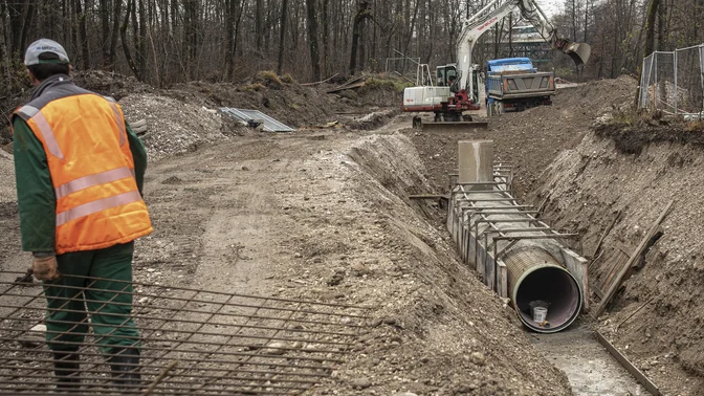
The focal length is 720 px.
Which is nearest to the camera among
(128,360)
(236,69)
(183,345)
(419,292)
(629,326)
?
(128,360)

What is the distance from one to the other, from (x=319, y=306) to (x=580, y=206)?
935 cm

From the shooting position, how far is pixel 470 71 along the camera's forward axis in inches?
1034

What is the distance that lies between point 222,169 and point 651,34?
11.6 m

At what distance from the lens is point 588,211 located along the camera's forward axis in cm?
1331

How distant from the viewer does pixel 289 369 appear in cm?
442

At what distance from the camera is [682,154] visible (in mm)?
11367

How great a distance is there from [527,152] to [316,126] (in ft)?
25.4

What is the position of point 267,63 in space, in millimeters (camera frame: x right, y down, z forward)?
(-4663, -7436, 39663)

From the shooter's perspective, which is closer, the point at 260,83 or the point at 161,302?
the point at 161,302

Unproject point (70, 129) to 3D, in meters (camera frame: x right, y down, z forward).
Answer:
(-1.43, -0.35, 3.62)

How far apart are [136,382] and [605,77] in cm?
5768

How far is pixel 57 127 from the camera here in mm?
3585

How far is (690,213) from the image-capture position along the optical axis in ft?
32.3

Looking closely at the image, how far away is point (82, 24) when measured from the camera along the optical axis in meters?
24.6

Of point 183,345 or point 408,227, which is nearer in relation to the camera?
point 183,345

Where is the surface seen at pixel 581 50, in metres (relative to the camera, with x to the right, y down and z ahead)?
(6.55, -4.20, 20.76)

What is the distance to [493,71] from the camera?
3405cm

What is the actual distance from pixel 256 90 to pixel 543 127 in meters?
10.4

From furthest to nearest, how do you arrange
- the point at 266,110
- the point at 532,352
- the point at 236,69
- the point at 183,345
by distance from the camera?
1. the point at 236,69
2. the point at 266,110
3. the point at 532,352
4. the point at 183,345

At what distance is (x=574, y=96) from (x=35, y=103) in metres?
31.0

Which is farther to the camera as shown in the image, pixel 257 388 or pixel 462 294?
pixel 462 294

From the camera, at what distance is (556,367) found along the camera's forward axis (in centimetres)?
847
